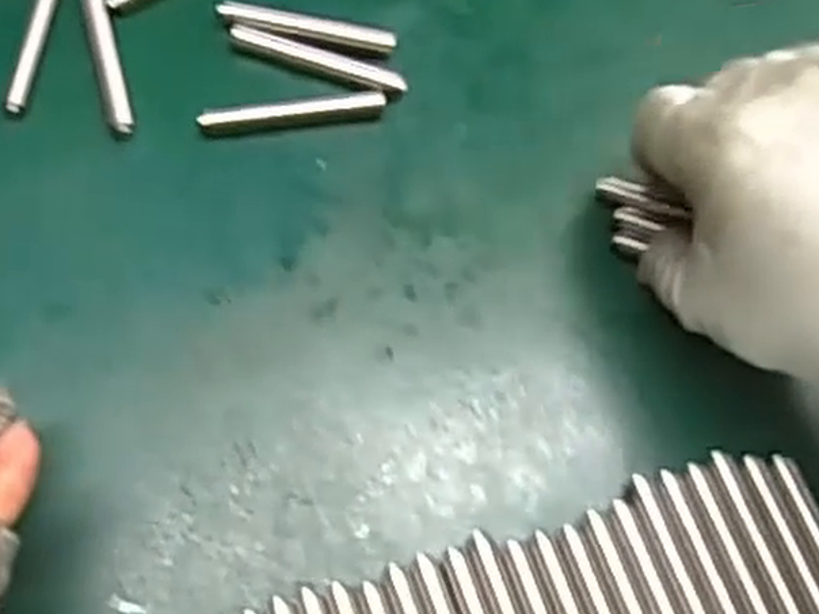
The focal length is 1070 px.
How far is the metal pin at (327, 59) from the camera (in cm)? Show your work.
Edge pixels: (228, 34), (406, 89)
Real span ~ 6.1 cm
Apparent span = sqrt((406 - 228)**2 + (89 - 34)**2) = 186 px
Distance = focal length * real span / apparent span = 1070 * 6.1 / 186 = 35.1 cm
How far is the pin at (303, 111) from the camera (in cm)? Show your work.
Edge pixels: (196, 124), (388, 102)
Real span ~ 6.2 cm
Apparent span = sqrt((388 - 196)**2 + (124 - 102)**2) = 193 px
Distance = focal length * real span / apparent span = 1070 * 6.2 / 193 = 34.4 cm
